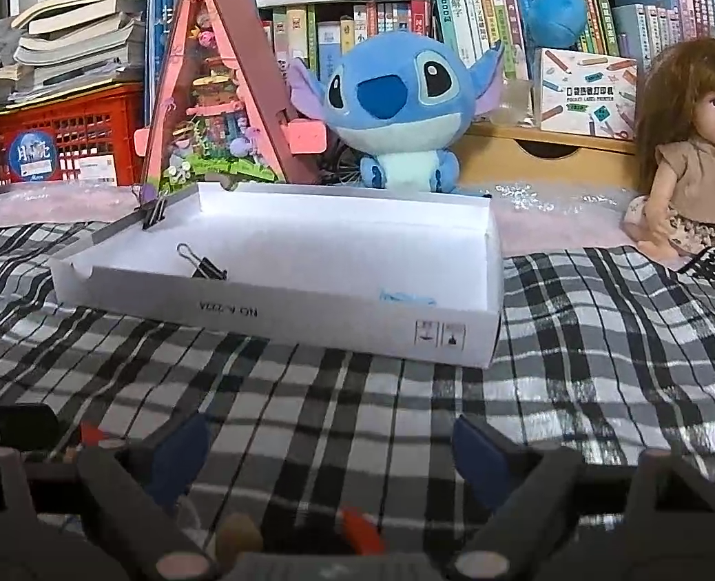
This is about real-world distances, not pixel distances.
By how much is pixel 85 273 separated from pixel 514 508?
1.045ft

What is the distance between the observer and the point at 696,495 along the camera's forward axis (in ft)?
0.216

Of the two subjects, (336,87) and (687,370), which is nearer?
(687,370)

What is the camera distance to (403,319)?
0.886ft

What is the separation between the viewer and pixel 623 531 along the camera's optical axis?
5.8cm

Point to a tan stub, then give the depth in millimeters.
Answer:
(237, 535), 159 millimeters

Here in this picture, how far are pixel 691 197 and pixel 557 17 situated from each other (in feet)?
0.794

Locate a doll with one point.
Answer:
[706, 160]

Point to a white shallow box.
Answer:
(272,315)

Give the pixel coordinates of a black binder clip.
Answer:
(203, 268)

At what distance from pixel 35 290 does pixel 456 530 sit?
341 millimetres

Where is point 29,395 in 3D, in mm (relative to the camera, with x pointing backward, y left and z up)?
(-238, 181, -58)

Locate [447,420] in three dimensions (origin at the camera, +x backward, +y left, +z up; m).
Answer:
(-0.233, -0.042, -0.060)

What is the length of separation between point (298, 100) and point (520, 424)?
421mm

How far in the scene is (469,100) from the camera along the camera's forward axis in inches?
17.78

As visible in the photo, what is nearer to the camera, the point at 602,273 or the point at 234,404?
the point at 234,404

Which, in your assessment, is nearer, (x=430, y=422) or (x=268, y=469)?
(x=268, y=469)

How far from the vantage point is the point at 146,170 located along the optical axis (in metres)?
0.516

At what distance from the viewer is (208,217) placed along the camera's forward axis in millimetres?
486

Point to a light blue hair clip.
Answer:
(406,298)

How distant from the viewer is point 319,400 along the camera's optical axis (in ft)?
0.808

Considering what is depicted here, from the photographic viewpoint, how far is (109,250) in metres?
0.382
